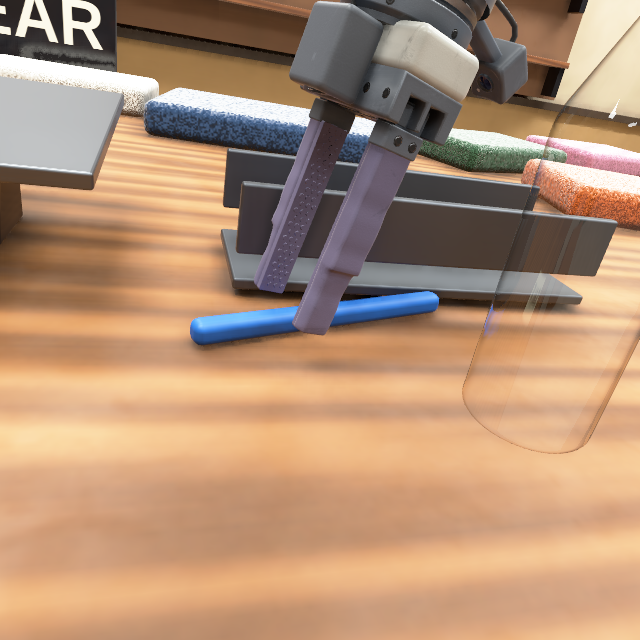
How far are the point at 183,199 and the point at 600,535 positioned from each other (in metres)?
0.450

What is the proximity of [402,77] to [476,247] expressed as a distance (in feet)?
0.587

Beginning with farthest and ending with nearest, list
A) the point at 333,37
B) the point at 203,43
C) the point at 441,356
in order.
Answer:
the point at 203,43 → the point at 441,356 → the point at 333,37

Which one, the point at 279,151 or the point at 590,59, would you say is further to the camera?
the point at 590,59

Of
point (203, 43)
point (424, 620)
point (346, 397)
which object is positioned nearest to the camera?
point (424, 620)

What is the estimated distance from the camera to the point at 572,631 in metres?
0.172

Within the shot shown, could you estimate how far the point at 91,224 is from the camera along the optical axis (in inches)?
16.74

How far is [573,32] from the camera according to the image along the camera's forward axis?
3.542m

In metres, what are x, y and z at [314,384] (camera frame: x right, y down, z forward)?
(-0.003, 0.033, 0.275)

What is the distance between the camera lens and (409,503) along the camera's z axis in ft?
0.692

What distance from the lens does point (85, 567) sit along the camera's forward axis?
16.5 cm

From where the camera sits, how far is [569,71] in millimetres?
3852

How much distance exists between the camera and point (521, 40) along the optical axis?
3485 mm

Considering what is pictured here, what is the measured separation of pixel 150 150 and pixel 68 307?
456 mm

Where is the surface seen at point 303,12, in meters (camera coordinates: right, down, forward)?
(-0.092, -1.711, 2.955)

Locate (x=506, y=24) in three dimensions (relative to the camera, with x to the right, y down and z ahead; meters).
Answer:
(1.199, -1.900, 3.413)

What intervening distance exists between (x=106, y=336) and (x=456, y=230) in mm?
233

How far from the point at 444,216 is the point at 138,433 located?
23.9cm

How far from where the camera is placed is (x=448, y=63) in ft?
0.744

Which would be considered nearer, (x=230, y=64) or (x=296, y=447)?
(x=296, y=447)

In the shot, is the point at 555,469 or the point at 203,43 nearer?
the point at 555,469

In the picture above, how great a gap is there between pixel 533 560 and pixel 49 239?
0.365 m

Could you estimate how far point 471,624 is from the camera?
0.554ft
